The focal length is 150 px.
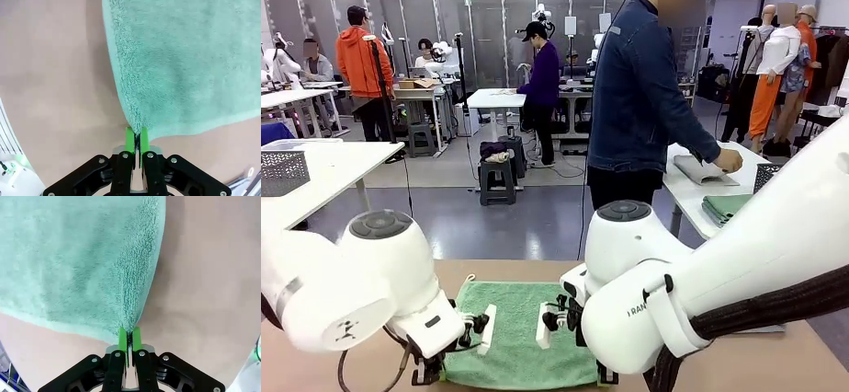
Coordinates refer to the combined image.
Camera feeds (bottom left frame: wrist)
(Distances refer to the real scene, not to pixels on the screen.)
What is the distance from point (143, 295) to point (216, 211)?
114 mm

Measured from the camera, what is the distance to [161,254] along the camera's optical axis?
142 millimetres

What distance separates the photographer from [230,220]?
0.366ft

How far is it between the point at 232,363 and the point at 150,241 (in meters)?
0.210

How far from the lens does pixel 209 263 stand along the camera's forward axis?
0.439 feet

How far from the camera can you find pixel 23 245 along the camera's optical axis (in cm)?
17.0

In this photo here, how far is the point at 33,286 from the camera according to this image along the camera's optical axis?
0.191 m

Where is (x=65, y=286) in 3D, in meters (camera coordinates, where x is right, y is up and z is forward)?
(-0.084, 0.013, 0.180)

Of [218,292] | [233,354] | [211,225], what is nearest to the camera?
[211,225]

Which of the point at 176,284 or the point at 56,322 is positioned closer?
the point at 176,284

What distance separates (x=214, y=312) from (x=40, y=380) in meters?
0.453

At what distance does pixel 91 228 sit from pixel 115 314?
0.104 m

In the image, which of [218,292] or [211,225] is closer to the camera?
[211,225]

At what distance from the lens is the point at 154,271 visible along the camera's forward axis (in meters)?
0.136

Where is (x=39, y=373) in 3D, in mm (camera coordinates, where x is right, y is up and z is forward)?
(-241, -205, 303)

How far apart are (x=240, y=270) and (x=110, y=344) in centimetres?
18.9

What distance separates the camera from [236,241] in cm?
11.8

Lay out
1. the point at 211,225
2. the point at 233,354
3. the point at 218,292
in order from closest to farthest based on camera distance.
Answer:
1. the point at 211,225
2. the point at 218,292
3. the point at 233,354

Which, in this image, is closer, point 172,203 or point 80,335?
point 172,203

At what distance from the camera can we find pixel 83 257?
0.523ft

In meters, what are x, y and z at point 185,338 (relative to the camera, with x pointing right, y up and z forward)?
(0.069, -0.051, 0.171)

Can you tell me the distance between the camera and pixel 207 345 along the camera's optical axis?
0.169 m
